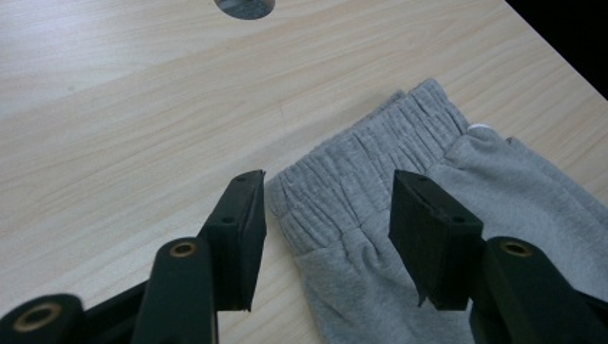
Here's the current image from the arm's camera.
Given 11 cm, is the spot at x=165, y=89 nearer the camera than that? Return a boolean.
false
In terms of distance to the camera, which is greater: the spot at x=198, y=247 or the spot at x=2, y=103?
the spot at x=2, y=103
What's the camera depth reading for the spot at x=243, y=162? Measure in centimetres.
20.1 cm
Is the spot at x=281, y=187 more than 10 cm from where the picture was taken? Return a boolean.
true
